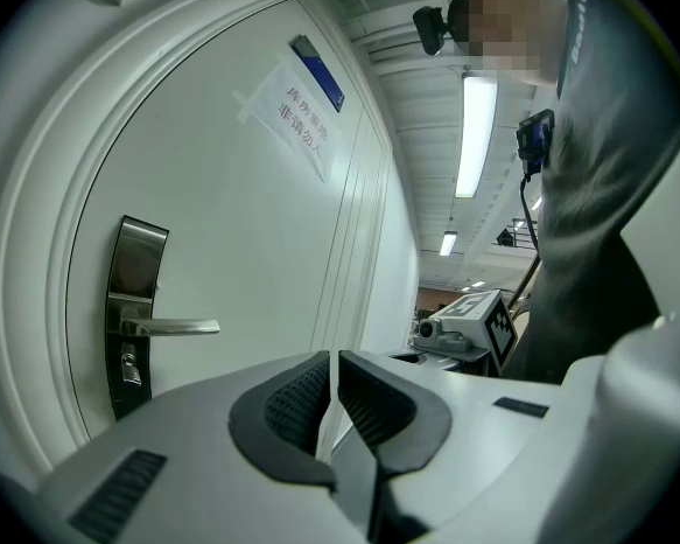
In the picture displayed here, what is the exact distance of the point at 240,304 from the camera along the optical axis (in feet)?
1.065

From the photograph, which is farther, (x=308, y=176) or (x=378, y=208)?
(x=378, y=208)

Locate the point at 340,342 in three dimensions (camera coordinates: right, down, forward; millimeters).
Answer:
(1, 310, 743)

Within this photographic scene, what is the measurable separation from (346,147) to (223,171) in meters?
0.520

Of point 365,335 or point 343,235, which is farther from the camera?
point 365,335

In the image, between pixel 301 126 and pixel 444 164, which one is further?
pixel 444 164

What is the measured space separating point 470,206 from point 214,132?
2.812m

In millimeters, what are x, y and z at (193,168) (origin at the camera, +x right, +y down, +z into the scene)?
(-233, -164, 203)

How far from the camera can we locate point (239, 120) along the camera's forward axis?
245mm

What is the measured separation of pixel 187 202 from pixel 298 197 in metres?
0.267

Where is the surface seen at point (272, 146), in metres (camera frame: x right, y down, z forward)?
(-0.149, -0.280, 0.325)

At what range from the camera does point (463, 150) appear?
0.970m

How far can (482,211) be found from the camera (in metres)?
2.074

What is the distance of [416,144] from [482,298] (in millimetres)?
1798

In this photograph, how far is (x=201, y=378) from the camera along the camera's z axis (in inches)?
9.74

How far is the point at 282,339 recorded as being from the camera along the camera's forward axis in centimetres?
44.0

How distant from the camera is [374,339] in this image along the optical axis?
128.3 cm

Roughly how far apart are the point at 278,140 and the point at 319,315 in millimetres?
518

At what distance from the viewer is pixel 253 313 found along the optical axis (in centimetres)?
35.3

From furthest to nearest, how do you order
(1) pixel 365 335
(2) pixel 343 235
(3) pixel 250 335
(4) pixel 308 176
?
(1) pixel 365 335, (2) pixel 343 235, (4) pixel 308 176, (3) pixel 250 335

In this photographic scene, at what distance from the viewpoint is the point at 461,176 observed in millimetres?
1231

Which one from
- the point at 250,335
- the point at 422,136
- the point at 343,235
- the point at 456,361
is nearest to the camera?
the point at 456,361

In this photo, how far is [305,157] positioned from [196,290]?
0.412 m
